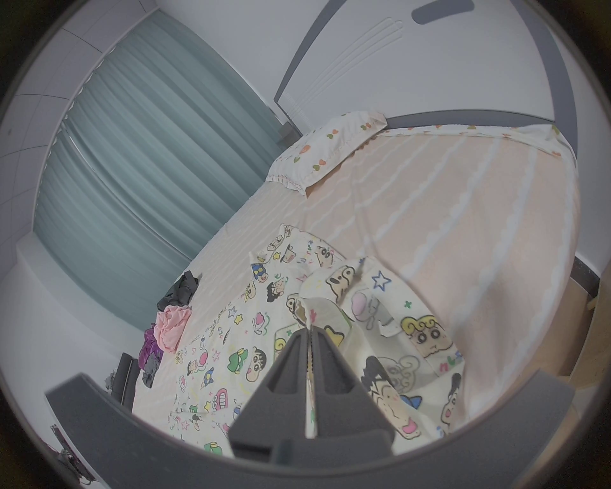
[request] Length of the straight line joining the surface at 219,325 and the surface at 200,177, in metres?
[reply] Roughly 1.458 metres
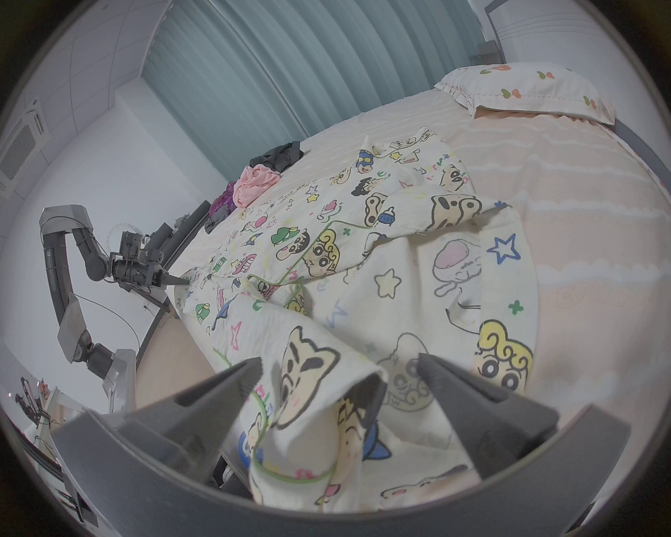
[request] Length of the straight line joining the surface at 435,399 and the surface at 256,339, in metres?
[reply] Roughly 0.106 metres
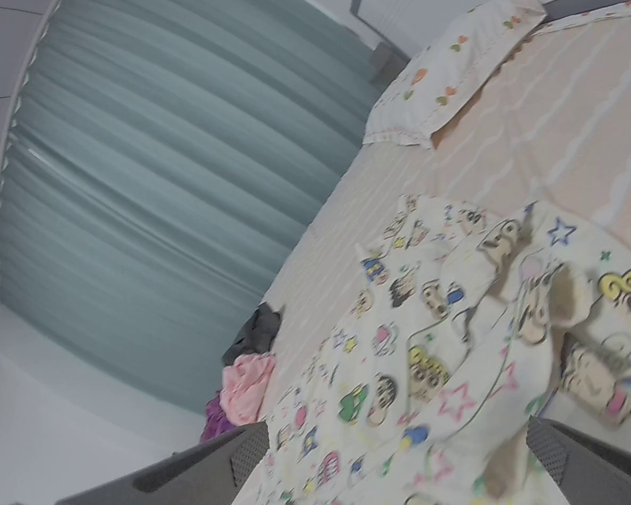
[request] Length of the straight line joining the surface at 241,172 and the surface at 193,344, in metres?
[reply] Roughly 1.380 metres
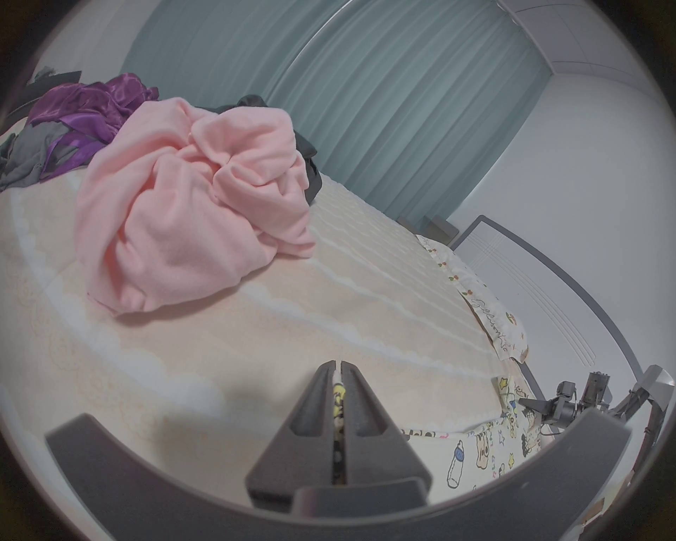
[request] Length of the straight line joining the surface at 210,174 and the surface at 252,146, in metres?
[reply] Roughly 0.033 metres
